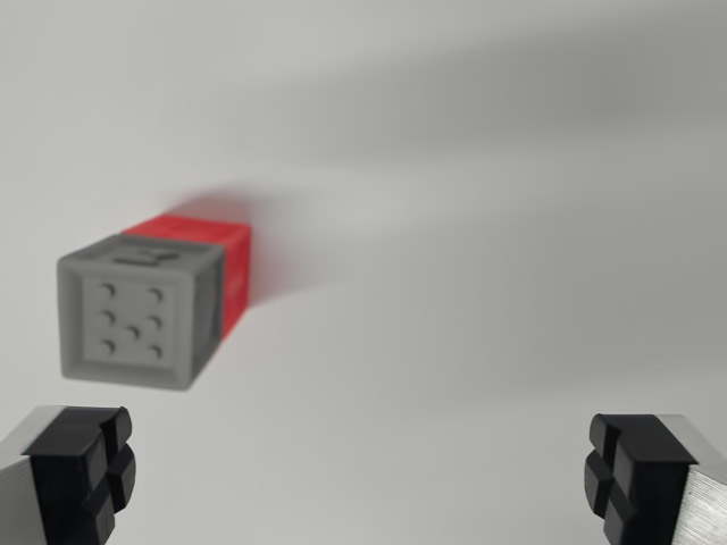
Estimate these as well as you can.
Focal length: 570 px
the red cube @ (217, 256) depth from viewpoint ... 28 cm
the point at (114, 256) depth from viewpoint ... 25 cm
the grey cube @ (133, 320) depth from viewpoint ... 25 cm
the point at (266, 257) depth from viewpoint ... 34 cm
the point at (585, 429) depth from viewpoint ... 37 cm
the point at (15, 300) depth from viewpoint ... 35 cm
